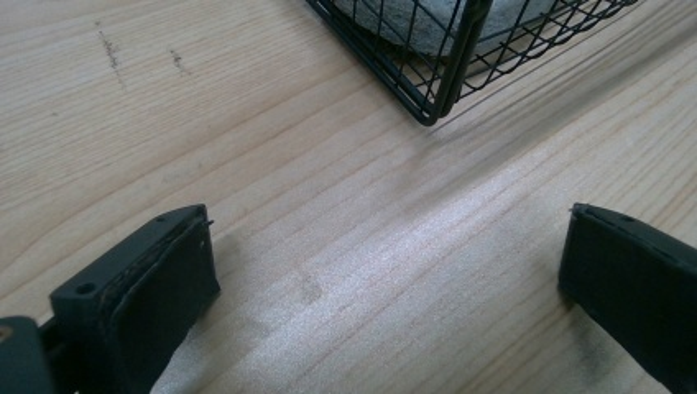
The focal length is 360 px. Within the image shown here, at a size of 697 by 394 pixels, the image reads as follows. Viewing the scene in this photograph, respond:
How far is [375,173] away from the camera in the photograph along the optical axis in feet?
0.372

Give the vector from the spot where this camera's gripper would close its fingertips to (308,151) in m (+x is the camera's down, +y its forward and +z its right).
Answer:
(-0.021, 0.005, -0.023)

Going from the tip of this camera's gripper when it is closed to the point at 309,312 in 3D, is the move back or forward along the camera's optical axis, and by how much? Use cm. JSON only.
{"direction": "back", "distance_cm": 1.8}

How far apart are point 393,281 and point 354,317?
0.57 inches

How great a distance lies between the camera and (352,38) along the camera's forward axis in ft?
0.433

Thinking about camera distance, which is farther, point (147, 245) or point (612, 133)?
point (612, 133)

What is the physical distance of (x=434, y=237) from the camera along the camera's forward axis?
0.341ft

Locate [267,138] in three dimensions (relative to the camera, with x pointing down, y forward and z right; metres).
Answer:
(-0.019, 0.119, -0.027)

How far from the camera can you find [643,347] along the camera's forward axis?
68mm

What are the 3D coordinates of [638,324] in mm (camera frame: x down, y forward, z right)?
(25, 69, 57)

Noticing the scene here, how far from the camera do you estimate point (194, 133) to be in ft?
0.394

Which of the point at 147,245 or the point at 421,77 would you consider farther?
the point at 421,77

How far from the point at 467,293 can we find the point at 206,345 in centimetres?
7.0

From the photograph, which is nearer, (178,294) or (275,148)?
(178,294)

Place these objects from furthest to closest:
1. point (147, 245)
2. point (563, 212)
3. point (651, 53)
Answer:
point (651, 53) → point (563, 212) → point (147, 245)

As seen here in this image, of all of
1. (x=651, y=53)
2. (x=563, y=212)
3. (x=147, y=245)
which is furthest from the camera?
(x=651, y=53)

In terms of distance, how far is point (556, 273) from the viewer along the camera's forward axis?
9.9 cm

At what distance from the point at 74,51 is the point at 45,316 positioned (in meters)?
0.102

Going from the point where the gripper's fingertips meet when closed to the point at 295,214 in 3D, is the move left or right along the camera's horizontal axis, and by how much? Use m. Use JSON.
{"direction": "left", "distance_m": 0.026}

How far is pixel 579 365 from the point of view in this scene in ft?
0.291

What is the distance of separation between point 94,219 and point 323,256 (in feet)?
0.230

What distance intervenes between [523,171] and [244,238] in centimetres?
9.0

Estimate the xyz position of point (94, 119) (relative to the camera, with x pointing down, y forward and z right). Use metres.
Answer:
(-0.027, 0.123, -0.088)

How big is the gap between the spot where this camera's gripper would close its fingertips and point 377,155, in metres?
0.021

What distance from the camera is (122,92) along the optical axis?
12.8 centimetres

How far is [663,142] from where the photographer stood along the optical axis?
119 millimetres

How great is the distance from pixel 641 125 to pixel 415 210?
8.7 centimetres
